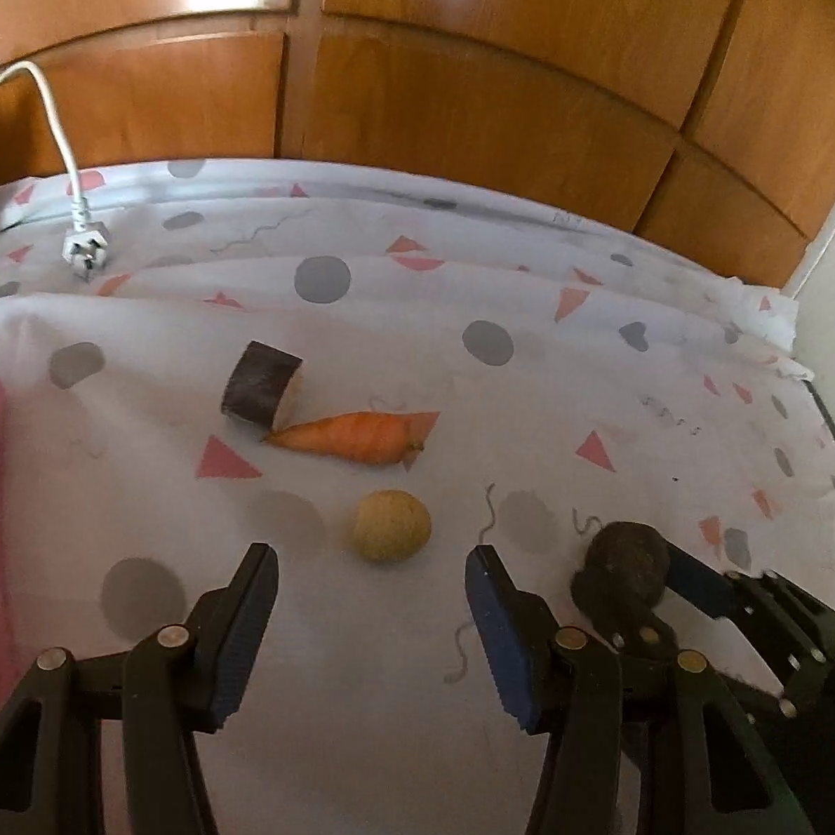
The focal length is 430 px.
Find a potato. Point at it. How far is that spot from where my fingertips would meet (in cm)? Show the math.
Where the fingertips would meet: at (369, 550), depth: about 13.1 cm
Potato: at (391, 524), depth: about 14.4 cm
Ahead = object depth - fingertip depth = 14.4 - 13.1 = 1.3 cm
Right of the fingertips: about 0.8 cm
Down from the fingertips: about -0.6 cm
Straight-line distance = sqrt(ahead^2 + right^2 + down^2) = sqrt(1.3^2 + 0.8^2 + (-0.6)^2) = 1.6 cm
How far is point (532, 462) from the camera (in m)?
0.20
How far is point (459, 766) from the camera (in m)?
0.11
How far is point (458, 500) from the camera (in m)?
0.17
